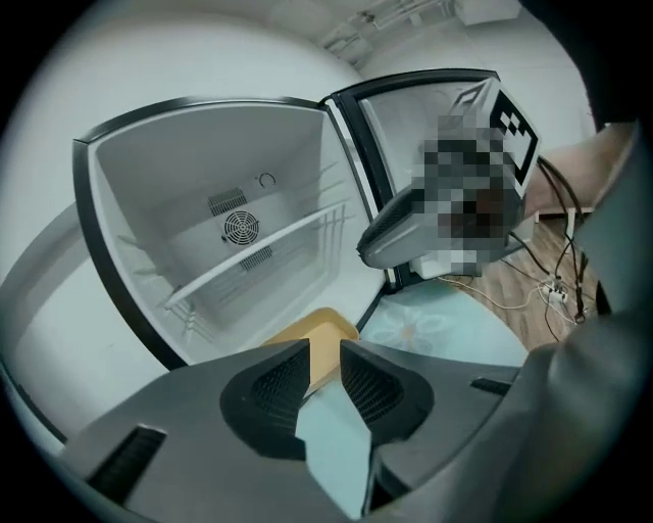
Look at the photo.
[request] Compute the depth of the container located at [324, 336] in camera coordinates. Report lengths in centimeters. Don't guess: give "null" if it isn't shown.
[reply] 29.0
